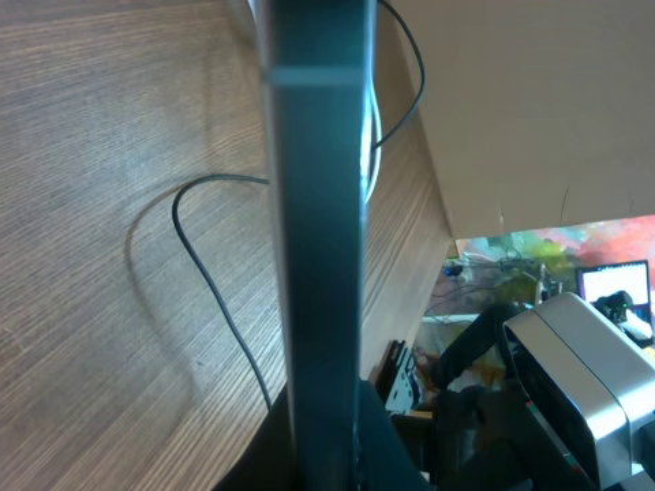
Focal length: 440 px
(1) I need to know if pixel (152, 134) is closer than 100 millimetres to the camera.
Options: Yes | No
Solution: No
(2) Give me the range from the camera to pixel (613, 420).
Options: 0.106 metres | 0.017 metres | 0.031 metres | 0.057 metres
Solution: 0.106 metres
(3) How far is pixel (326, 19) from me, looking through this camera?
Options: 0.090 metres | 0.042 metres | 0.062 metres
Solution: 0.042 metres
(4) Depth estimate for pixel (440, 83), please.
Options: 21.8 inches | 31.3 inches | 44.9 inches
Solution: 31.3 inches
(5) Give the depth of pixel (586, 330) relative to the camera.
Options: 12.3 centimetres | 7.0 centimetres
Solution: 12.3 centimetres
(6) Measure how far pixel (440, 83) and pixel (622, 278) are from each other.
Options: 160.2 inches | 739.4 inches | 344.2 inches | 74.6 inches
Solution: 74.6 inches
